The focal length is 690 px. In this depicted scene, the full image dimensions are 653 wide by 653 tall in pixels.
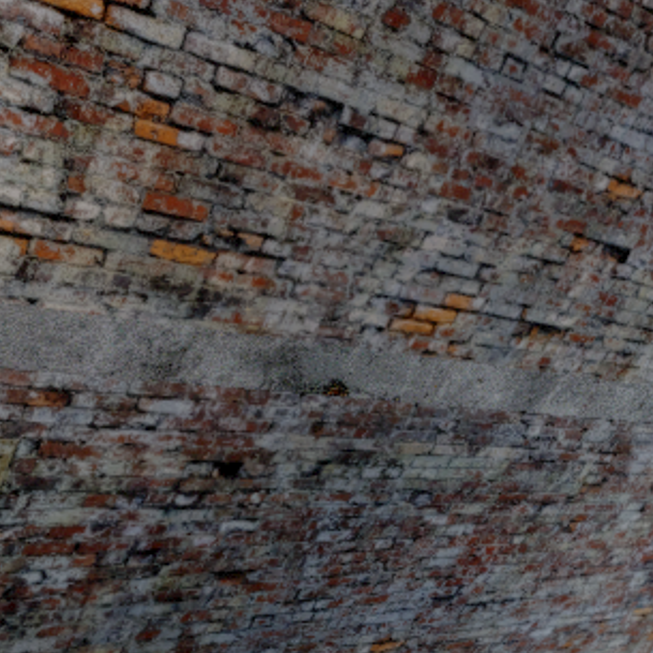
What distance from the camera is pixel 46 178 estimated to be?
2.45 m

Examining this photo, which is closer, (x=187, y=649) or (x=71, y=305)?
(x=71, y=305)

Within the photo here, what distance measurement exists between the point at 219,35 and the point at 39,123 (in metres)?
0.77

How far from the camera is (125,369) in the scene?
3.07 meters

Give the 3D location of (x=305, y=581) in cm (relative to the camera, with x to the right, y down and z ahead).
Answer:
(-17, 151, 450)

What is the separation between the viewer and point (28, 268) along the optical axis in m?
2.60

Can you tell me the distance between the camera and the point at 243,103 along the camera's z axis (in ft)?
8.81

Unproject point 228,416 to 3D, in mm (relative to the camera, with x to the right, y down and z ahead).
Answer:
(-513, 430, 3516)

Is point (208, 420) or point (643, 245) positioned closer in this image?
point (208, 420)

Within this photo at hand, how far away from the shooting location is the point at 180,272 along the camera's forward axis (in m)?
2.95

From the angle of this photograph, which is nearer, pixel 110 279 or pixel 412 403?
pixel 110 279

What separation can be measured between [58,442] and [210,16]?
1982mm

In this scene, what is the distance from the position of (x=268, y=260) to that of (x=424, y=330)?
114cm

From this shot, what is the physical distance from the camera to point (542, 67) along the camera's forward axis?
11.0 ft

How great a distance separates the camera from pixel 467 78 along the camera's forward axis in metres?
3.18

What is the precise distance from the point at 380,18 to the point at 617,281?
8.31ft

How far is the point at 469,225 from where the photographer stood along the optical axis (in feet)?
12.0

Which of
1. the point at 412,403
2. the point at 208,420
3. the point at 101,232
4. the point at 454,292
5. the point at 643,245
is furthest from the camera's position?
the point at 643,245

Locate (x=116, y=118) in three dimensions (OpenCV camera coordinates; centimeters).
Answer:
(-81, -80, 246)

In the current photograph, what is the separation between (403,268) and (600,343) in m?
1.84

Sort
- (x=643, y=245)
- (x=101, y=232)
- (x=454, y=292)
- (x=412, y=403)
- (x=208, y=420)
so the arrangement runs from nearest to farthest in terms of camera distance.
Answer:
(x=101, y=232), (x=208, y=420), (x=454, y=292), (x=412, y=403), (x=643, y=245)

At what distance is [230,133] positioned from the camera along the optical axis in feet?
8.95

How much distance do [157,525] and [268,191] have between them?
186 centimetres
